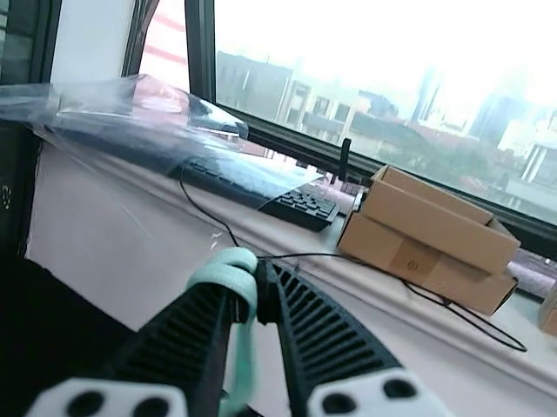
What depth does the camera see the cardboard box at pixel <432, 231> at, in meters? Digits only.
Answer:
0.374
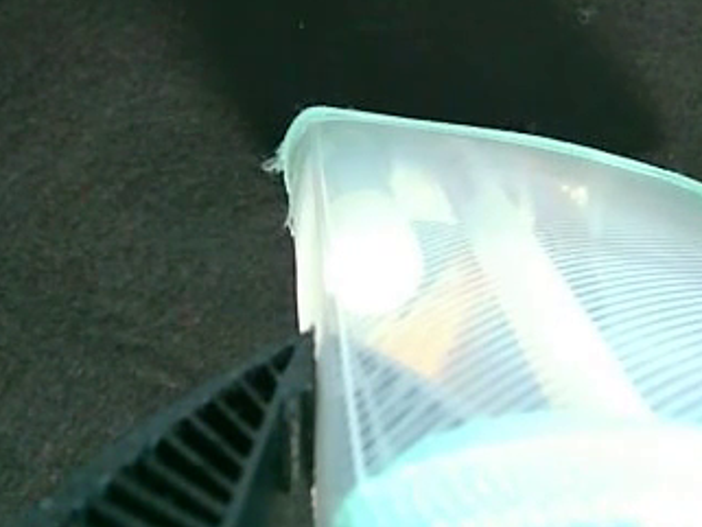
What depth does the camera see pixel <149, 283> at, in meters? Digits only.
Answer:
0.233
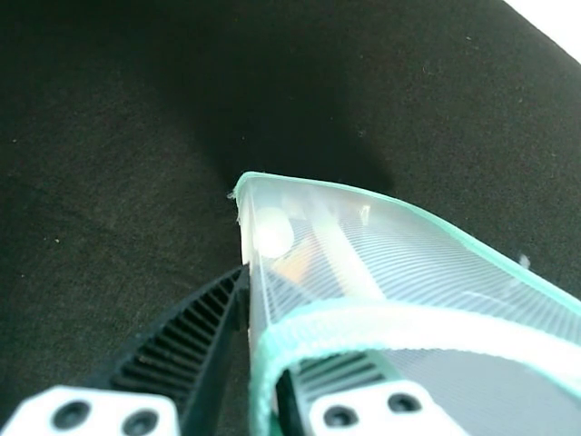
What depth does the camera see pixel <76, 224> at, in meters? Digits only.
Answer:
0.221
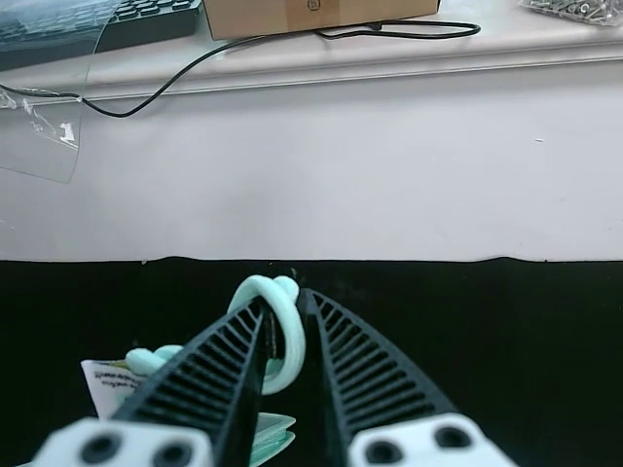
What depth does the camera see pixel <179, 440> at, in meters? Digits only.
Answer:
0.074
